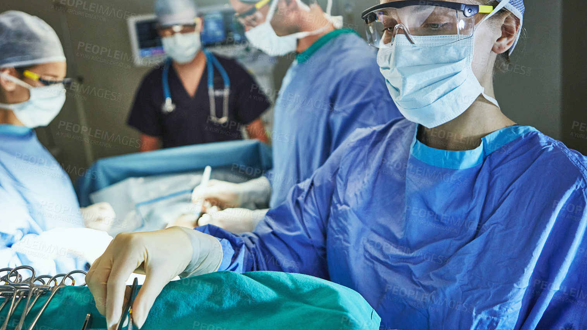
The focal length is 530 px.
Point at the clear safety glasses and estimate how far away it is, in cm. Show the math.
Location: (421, 21)
Opposite edges: (364, 24), (492, 9)
Size in pixels = sqrt((492 - 364)^2 + (24 - 9)^2) = 129 px
Real size ≈ 16.0 cm
Distance = focal length * real size / size in pixels = 530 * 16.0 / 129 = 65.7 cm
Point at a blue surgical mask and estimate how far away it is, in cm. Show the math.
Location: (431, 77)
Opposite edges: (377, 55), (498, 105)
Size in pixels = sqrt((498 - 377)^2 + (105 - 55)^2) = 131 px
Real size ≈ 16.5 cm
Distance = focal length * real size / size in pixels = 530 * 16.5 / 131 = 66.8 cm
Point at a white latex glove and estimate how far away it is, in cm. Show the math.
Location: (149, 262)
Opposite edges: (93, 294), (213, 237)
Size in pixels = sqrt((213 - 93)^2 + (294 - 237)^2) = 133 px
Real size ≈ 14.7 cm
Distance = focal length * real size / size in pixels = 530 * 14.7 / 133 = 58.6 cm
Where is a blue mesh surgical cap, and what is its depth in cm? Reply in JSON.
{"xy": [16, 43], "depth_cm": 104.7}
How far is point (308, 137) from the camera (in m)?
1.103
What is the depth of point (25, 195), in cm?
97.2
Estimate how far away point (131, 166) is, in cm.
144.5
